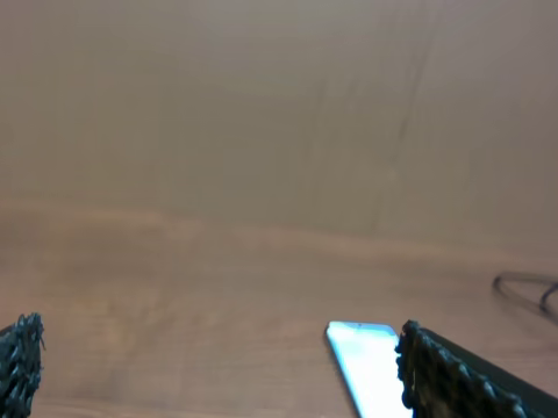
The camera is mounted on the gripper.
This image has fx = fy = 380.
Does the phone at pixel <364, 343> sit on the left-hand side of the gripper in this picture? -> nope
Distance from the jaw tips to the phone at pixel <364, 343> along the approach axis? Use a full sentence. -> In the pointing direction, the distance still to close between the jaws and the phone at pixel <364, 343> is 21.5 cm.
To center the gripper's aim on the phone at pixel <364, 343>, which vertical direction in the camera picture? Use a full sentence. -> Seen from the hand camera, aiming at the phone at pixel <364, 343> calls for a shift down.
